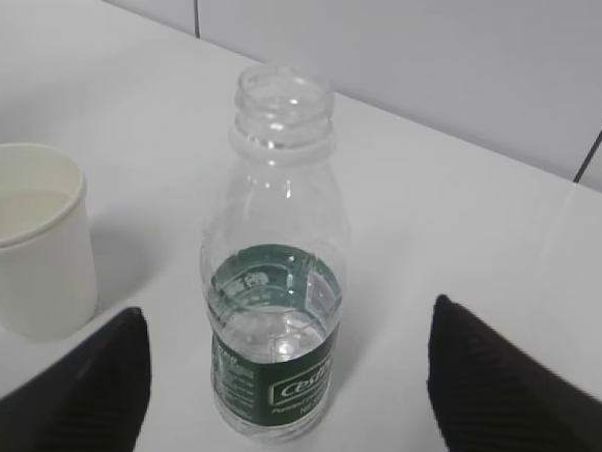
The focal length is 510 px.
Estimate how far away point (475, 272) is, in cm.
34.1
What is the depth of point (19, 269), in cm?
23.8
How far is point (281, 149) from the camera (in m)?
0.15
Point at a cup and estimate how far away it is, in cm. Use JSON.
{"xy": [27, 254], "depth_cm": 23.4}
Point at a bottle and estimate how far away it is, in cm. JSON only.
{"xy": [276, 233], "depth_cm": 17.8}
